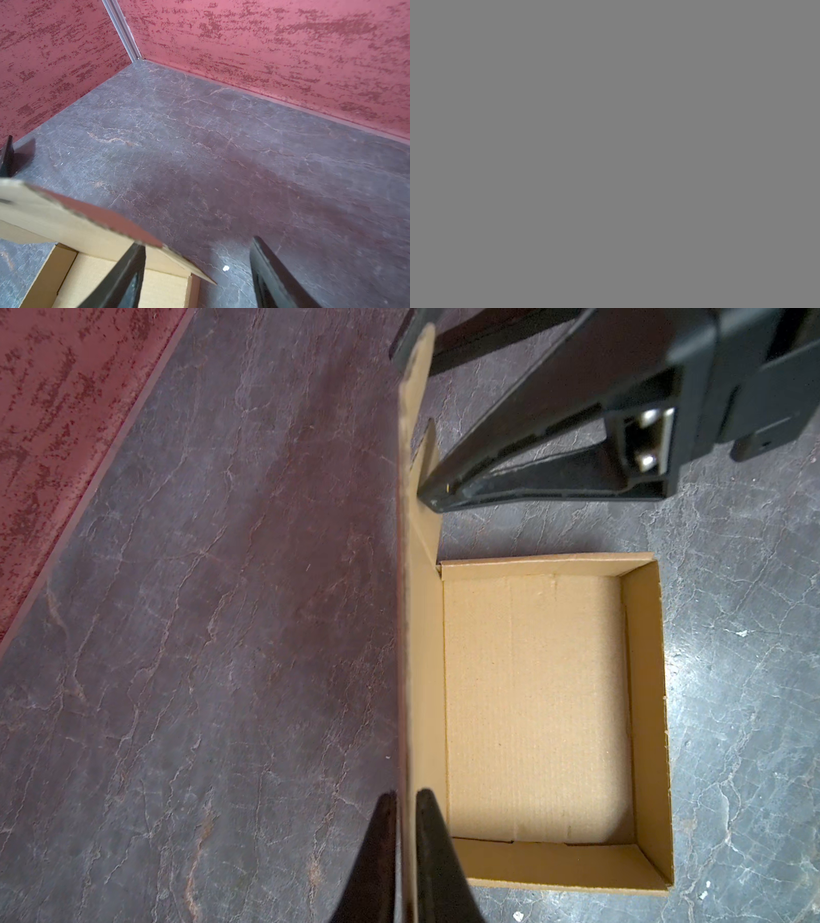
Camera distance of pixel [53, 76], in inches? No need to be exact.
Answer:
21 in
Quick one: depth of pixel [152, 121], in inches? No need to be exact.
Answer:
16 in
Where along the depth axis is pixel [230, 262], counting from the camera, in inches? No need to be exact.
Answer:
9 in
